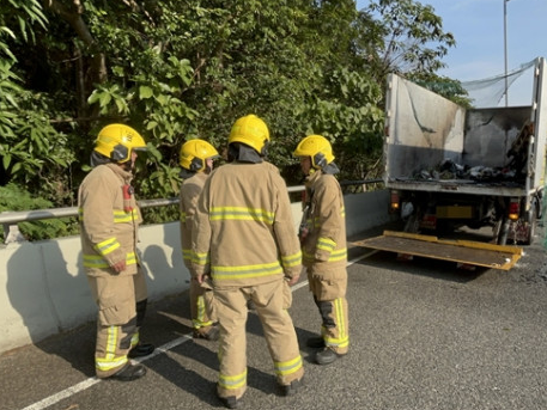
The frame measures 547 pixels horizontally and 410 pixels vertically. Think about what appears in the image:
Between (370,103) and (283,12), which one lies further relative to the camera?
(370,103)

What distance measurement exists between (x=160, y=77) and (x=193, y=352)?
3.45 m

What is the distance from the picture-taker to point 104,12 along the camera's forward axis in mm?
5222

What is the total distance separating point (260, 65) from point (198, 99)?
1120 mm

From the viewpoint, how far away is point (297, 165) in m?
9.06

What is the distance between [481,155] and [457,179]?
6.94 feet

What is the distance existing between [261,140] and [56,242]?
2219 mm

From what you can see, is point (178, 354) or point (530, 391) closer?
point (530, 391)

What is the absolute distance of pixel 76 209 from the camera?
3800mm

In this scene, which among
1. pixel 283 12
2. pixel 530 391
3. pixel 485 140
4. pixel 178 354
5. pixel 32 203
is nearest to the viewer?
pixel 530 391

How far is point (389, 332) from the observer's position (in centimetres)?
358

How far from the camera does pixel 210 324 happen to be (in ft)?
12.1

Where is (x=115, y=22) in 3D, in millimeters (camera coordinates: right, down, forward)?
(-1923, -2253, 5409)

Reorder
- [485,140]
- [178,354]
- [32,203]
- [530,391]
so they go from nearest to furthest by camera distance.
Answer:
[530,391]
[178,354]
[32,203]
[485,140]

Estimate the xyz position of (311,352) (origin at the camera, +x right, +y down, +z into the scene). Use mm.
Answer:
(309, 1165, 3353)

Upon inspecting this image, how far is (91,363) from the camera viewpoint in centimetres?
328

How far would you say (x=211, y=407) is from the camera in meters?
2.65

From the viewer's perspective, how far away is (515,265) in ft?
18.4

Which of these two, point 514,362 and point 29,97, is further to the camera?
point 29,97

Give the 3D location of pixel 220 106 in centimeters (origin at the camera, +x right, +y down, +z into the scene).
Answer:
(-76, -144, 632)

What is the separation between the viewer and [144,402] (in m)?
2.75

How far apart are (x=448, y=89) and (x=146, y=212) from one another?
6436mm

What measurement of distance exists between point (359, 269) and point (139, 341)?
10.1 feet
